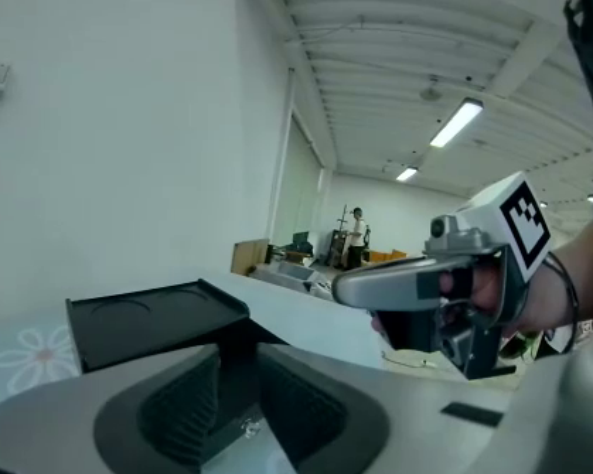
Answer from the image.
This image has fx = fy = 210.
What's nearer the camera in this picture, the spot at (307, 300) or the spot at (170, 340)? Answer in a sentence.
Between the spot at (307, 300) and the spot at (170, 340), the one closer to the camera is the spot at (170, 340).
distance from the spot at (279, 212) to the spot at (129, 198) in centimetres? No need to be exact. Answer in a sentence.
The vector from the spot at (279, 212) to the spot at (129, 198) has a length of 214 cm.
If I'm looking through this camera, how far away is the spot at (129, 198) in centimetres? No need to be exact. Answer in a sentence.
The z-distance from the camera to the spot at (129, 198) is 57 cm.
How much depth separates the spot at (71, 367) from the spot at (279, 212) in centimetres? No need to be exact. Answer in a sentence.
Along the depth axis, the spot at (279, 212) lies beyond the spot at (71, 367) by 252 cm.
